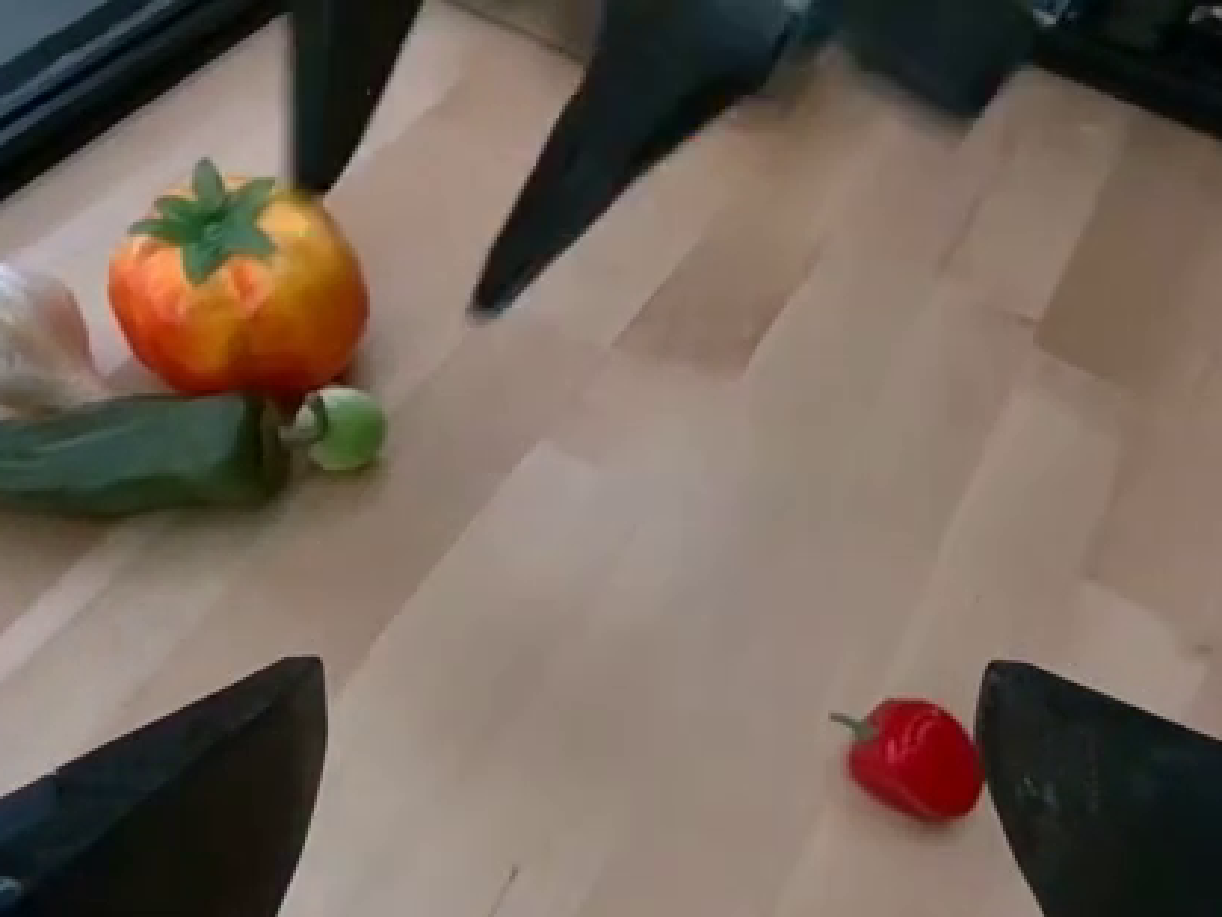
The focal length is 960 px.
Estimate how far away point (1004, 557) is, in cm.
33.2
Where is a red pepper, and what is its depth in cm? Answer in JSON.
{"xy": [909, 755], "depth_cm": 26.9}
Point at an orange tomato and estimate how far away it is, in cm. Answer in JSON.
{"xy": [241, 294], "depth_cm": 29.2}
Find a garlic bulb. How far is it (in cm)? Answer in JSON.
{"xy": [10, 350], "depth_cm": 30.1}
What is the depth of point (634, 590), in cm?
31.3
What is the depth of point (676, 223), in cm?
41.0
